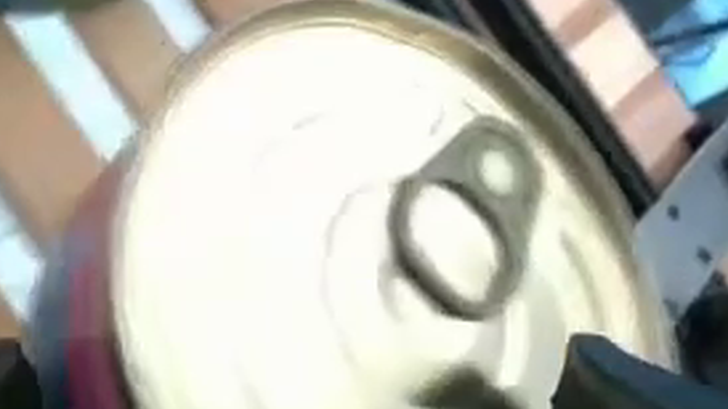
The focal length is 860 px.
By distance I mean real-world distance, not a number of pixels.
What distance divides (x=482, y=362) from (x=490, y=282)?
0.010m

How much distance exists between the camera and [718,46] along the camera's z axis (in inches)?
90.64

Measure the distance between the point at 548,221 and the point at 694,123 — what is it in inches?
20.03

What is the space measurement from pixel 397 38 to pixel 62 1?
5.4cm

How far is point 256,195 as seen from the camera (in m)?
0.098

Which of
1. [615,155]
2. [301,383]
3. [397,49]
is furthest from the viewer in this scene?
[615,155]

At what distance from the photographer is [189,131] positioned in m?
0.095

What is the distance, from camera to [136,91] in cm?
14.5

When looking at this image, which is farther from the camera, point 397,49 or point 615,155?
point 615,155

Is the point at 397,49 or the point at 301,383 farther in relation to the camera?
the point at 397,49

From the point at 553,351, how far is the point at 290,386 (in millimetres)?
41

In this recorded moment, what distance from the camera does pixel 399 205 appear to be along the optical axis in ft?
0.353

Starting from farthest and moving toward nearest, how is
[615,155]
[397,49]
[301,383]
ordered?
[615,155]
[397,49]
[301,383]

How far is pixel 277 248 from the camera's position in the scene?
0.321 ft

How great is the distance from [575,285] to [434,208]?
2.7 centimetres

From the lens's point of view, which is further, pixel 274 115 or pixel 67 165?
pixel 67 165

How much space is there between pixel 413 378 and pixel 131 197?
0.039 metres

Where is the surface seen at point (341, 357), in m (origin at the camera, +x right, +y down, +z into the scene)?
(-0.003, 0.017, 0.098)

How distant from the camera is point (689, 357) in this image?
1.589ft

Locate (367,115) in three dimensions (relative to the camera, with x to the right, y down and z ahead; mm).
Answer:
(0, -11, 111)

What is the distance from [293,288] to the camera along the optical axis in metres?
0.097

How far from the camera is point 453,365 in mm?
106

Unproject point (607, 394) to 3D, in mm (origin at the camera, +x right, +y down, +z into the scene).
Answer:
(25, 20, 97)
